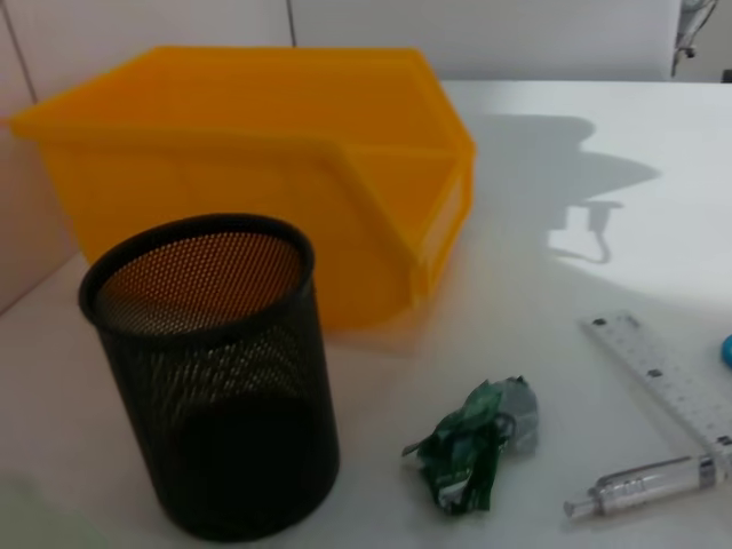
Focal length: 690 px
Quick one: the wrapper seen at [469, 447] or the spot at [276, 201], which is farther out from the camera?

The spot at [276, 201].

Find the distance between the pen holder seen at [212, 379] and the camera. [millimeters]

230 mm.

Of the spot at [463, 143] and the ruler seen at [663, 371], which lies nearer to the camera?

The ruler seen at [663, 371].

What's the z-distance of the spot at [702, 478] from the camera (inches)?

10.8 in.

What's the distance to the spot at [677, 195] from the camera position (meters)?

0.484 m.

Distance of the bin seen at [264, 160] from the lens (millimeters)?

325 mm.

